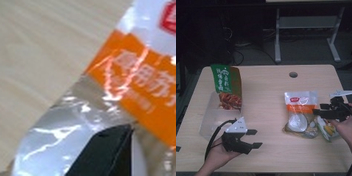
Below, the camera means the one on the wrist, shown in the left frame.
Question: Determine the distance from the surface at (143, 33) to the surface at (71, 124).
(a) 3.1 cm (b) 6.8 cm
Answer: b

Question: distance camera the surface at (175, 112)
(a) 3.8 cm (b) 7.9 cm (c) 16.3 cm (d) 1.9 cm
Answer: c

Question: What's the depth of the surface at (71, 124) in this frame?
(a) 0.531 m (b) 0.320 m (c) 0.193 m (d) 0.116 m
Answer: c

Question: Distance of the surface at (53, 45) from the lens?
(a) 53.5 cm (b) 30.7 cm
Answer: b

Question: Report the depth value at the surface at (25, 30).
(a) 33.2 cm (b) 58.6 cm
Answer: a

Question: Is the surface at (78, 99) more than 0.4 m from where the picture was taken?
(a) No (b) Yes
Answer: a

